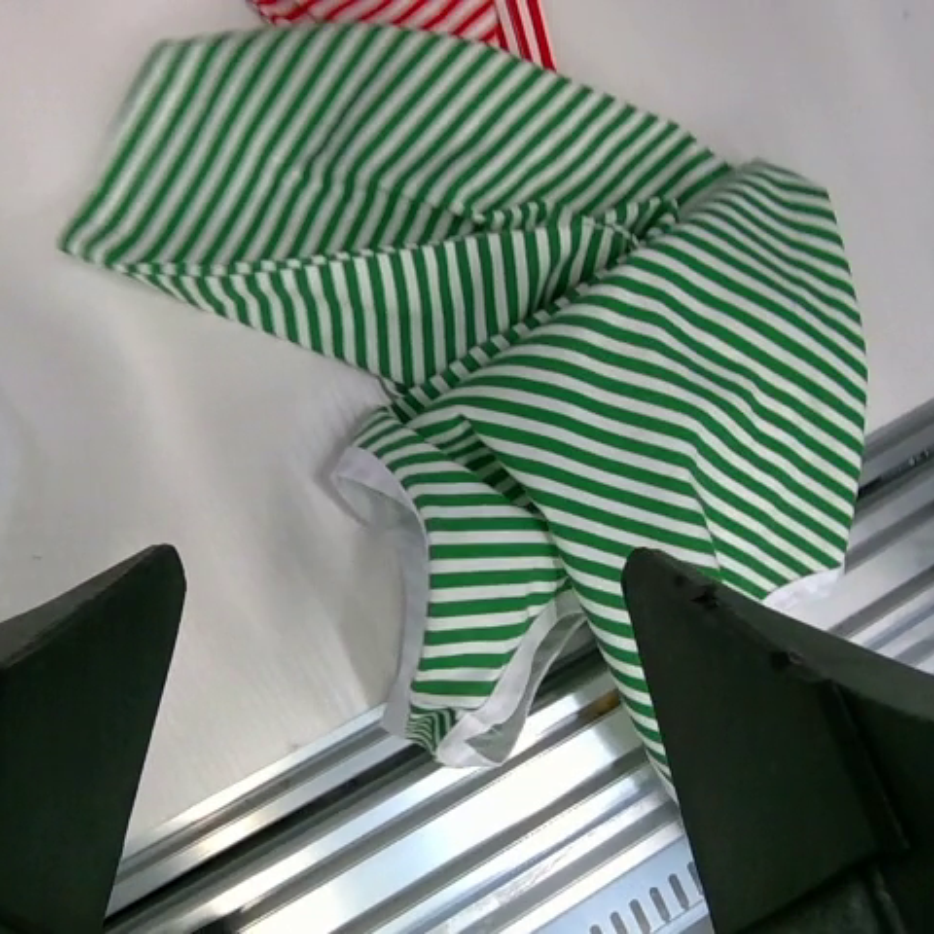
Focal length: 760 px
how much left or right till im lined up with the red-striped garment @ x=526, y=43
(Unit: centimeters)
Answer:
4.8 centimetres right.
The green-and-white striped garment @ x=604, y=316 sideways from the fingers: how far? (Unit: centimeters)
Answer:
7.1 centimetres right.
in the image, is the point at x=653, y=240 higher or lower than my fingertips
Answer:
Higher.
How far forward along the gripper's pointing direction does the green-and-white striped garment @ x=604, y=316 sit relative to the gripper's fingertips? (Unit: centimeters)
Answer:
14.9 centimetres.
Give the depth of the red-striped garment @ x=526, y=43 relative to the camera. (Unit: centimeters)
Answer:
34.1 centimetres.
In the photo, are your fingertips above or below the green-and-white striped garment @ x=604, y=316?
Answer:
Below.
